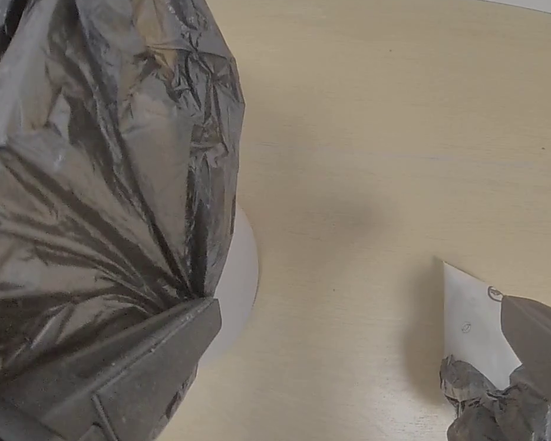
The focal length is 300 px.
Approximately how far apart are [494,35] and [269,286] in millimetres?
394

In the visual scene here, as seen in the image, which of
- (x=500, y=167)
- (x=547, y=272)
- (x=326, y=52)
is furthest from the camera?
(x=326, y=52)

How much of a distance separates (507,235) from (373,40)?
265 mm

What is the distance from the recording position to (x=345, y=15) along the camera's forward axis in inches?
12.74

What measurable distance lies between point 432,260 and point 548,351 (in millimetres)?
189

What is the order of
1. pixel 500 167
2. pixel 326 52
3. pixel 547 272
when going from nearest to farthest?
pixel 547 272, pixel 500 167, pixel 326 52

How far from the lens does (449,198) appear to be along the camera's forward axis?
24.8 centimetres

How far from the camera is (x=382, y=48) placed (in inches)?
11.82

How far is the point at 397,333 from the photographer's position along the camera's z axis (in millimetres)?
237

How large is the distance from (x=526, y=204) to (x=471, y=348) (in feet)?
0.507

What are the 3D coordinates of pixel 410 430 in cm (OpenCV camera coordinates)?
(9.8, 17.8, 21.7)

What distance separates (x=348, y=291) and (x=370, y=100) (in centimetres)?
19.1

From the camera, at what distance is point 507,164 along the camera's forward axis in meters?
0.238

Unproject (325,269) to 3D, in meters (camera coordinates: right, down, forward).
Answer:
(0.042, 0.043, 0.264)

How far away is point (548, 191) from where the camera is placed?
8.69 inches

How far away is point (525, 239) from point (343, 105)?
8.86 inches

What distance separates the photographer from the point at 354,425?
230 millimetres

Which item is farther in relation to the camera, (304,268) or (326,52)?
(326,52)

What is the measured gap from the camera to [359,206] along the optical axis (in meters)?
0.268

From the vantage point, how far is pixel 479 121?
254 millimetres

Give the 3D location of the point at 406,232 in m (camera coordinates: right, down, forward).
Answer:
(0.113, 0.013, 0.253)

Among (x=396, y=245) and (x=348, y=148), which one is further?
(x=348, y=148)
